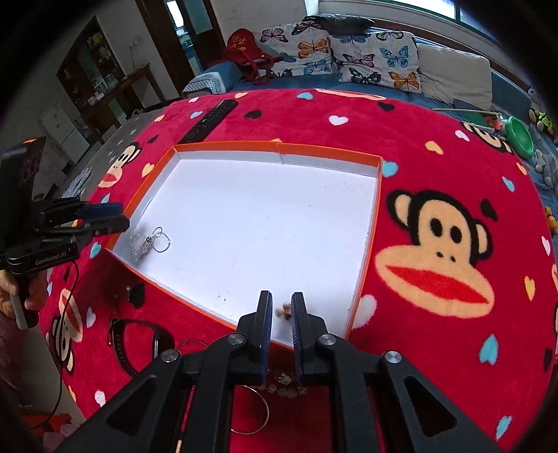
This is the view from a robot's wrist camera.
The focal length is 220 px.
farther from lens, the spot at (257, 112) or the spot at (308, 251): The spot at (257, 112).
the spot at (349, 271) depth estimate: 7 inches.
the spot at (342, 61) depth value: 40 inches.
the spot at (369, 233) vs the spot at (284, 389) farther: The spot at (369, 233).
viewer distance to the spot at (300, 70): 44 inches.
